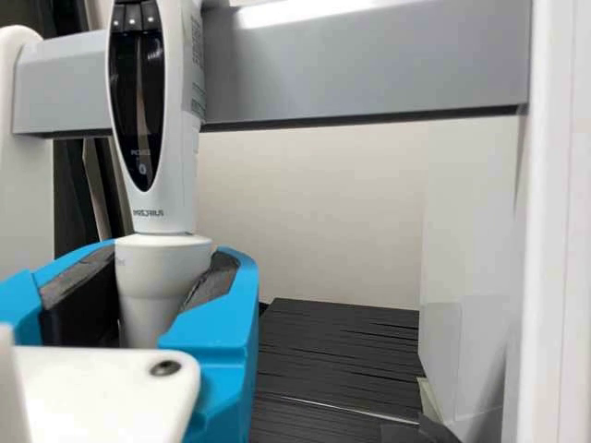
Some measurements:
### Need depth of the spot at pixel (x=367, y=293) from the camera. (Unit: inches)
28.3 in

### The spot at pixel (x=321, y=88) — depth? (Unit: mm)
143 mm

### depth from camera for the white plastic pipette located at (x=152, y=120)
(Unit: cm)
10.5 cm

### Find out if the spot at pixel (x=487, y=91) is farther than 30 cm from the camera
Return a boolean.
false

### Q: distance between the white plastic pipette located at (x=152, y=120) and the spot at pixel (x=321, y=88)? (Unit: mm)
63 mm

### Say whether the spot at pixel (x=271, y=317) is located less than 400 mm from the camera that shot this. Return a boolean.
false

